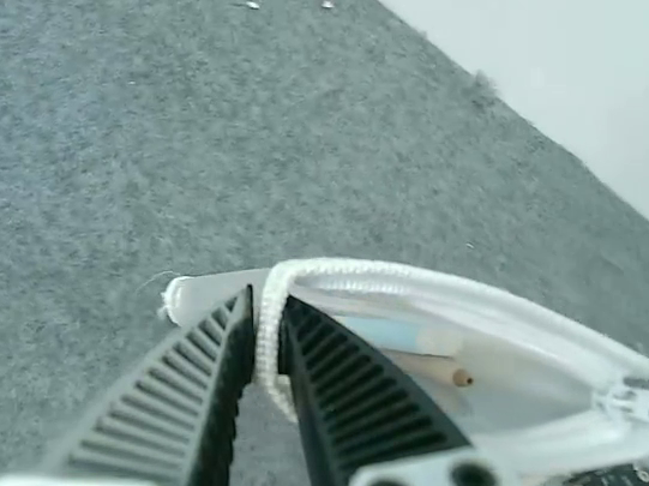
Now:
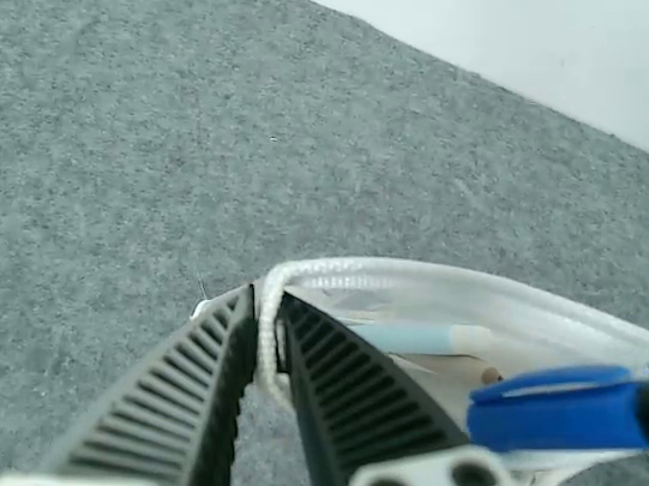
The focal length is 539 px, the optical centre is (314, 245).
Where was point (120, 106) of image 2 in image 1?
[340, 169]
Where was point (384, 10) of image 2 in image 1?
[604, 156]
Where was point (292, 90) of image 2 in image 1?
[497, 205]
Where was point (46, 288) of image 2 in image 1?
hidden
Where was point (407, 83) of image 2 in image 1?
[610, 233]
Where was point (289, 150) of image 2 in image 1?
[480, 260]
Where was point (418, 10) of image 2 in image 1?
[639, 167]
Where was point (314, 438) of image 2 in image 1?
on the gripper
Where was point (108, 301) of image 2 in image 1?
hidden
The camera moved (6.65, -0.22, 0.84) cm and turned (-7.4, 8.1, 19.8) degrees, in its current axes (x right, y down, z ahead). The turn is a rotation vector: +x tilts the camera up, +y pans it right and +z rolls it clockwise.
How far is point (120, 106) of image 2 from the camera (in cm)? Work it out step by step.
In image 1: (340, 169)
Lens distortion: small
Without the rotation = (340, 169) rotated by (7.4, -8.1, -19.8) degrees = (224, 106)
Shift in x = 224 - 120 = 104 px
Pixels from centre = 224 - 314 = -90 px
Depth = (focal length · move right - pixels from centre · move ahead) / shift = (539 · 6.65 - (-90) · 0.84) / 104 = (3584.35 - (-75.6)) / 104 = 3659.95 / 104 = 35.2 cm
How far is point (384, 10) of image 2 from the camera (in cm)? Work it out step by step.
In image 1: (604, 156)
Lens distortion: small
Without the rotation = (604, 156) rotated by (7.4, -8.1, -19.8) degrees = (466, 11)
Shift in x = 466 - 384 = 82 px
Pixels from centre = 466 - 314 = 152 px
Depth = (focal length · move right - pixels from centre · move ahead) / shift = (539 · 6.65 - 152 · 0.84) / 82 = (3584.35 - 127.68) / 82 = 3456.67 / 82 = 42.2 cm
